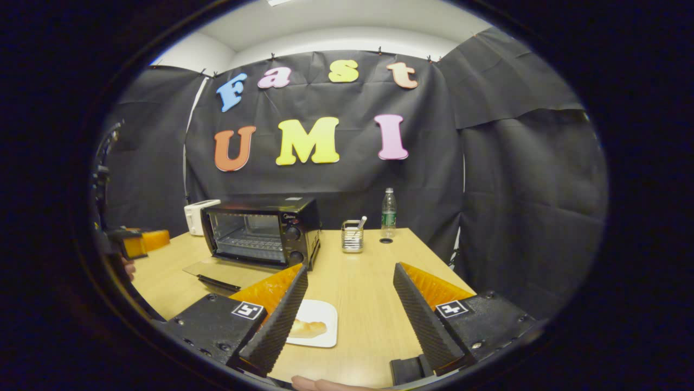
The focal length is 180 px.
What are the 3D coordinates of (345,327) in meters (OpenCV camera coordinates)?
(-0.007, 0.274, 0.239)

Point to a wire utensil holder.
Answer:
(352, 236)

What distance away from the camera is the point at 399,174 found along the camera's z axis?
0.923 meters

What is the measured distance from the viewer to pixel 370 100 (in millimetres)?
880

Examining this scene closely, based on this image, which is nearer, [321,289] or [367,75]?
[321,289]

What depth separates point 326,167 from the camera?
3.044 ft

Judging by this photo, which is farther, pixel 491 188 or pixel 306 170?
pixel 306 170

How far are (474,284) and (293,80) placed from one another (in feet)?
6.074

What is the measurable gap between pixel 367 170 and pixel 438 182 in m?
0.421

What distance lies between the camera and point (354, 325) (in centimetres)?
24.7

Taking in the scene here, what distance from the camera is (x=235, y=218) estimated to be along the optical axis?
55.4 cm

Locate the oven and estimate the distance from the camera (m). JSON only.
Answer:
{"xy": [260, 231], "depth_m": 0.625}

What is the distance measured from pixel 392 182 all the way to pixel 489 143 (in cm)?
60.9

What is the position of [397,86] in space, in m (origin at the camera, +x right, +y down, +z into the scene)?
(0.312, -0.821, 0.856)

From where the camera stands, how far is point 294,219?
16.39 inches

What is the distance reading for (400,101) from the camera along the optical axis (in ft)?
2.853

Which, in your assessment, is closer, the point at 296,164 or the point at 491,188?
the point at 491,188

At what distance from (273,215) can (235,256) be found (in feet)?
0.768

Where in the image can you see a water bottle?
[388,213]

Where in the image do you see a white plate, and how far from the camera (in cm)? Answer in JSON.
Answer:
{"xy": [320, 316], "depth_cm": 26.7}

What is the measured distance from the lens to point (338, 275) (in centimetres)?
44.6
